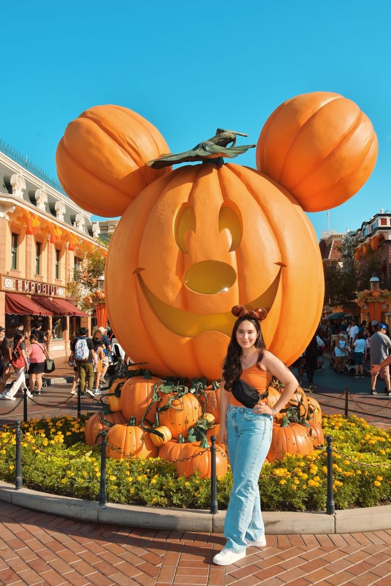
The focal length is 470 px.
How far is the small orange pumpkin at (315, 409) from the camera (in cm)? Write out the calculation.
Opposite edges: (313, 397), (316, 424)
Physical size ≈ 31.0 cm
Size in the image = √((316 − 313)² + (424 − 397)²) = 27 px
Distance = focal length × physical size / size in the image = 470 × 31.0 / 27 = 539.6 cm
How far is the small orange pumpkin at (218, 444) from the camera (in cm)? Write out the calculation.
Opposite edges: (215, 423), (227, 457)
Physical size ≈ 34.0 cm
Size in the image = √((227 − 215)² + (457 − 423)²) = 36 px
Distance = focal length × physical size / size in the image = 470 × 34.0 / 36 = 443.9 cm
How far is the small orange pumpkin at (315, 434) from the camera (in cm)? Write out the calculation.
Opposite edges: (310, 421), (317, 447)
Physical size ≈ 28.2 cm
Size in the image = √((317 − 310)² + (447 − 421)²) = 27 px
Distance = focal length × physical size / size in the image = 470 × 28.2 / 27 = 490.9 cm
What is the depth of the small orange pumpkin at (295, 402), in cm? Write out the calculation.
Opposite edges: (300, 386), (300, 416)
Physical size ≈ 32.3 cm
Size in the image = 416 − 386 = 30 px
Distance = focal length × physical size / size in the image = 470 × 32.3 / 30 = 506.0 cm
